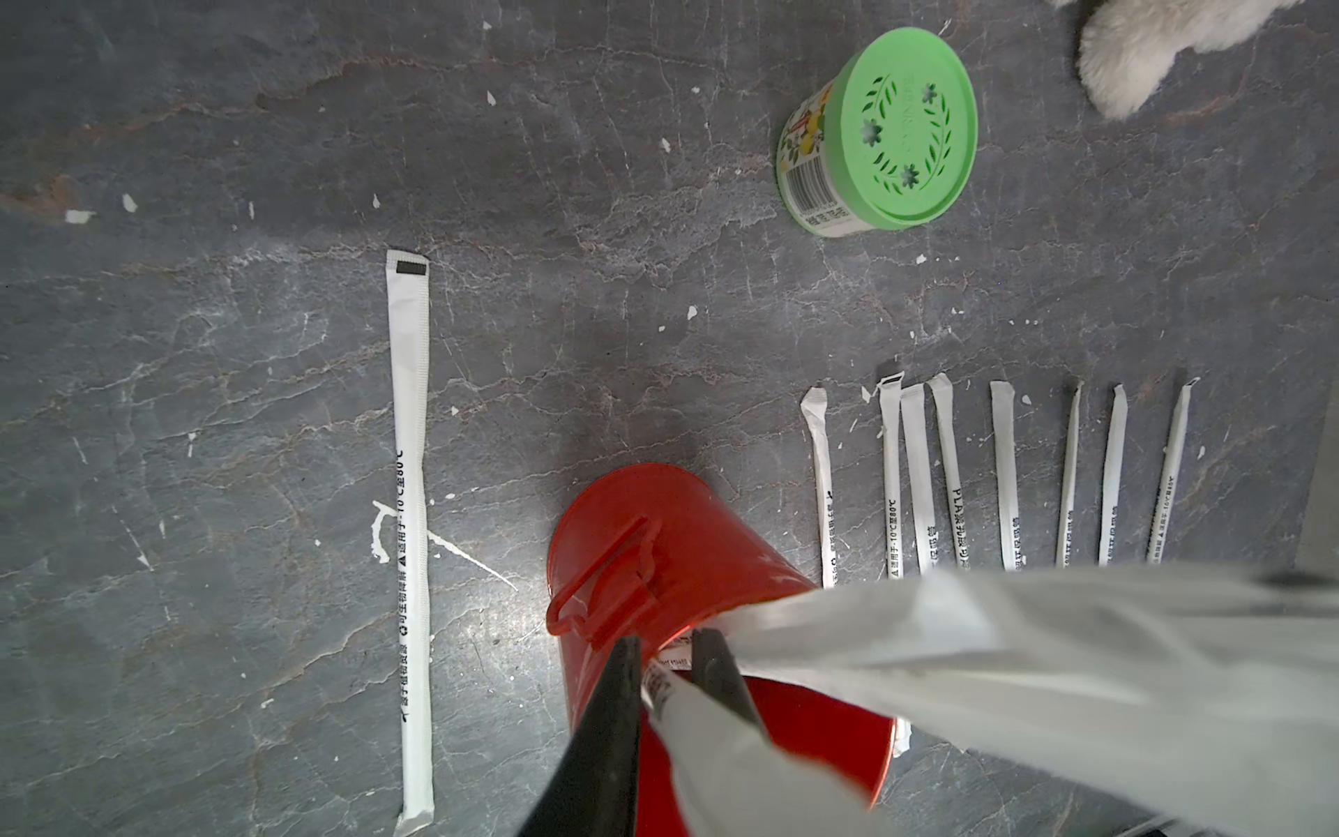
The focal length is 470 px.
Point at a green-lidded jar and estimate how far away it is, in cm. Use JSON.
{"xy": [876, 149], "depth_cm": 18.4}
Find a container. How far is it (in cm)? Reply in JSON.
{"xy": [657, 559], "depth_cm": 13.9}
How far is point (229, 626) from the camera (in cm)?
18.1
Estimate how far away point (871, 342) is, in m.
0.26
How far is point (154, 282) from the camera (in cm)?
16.1
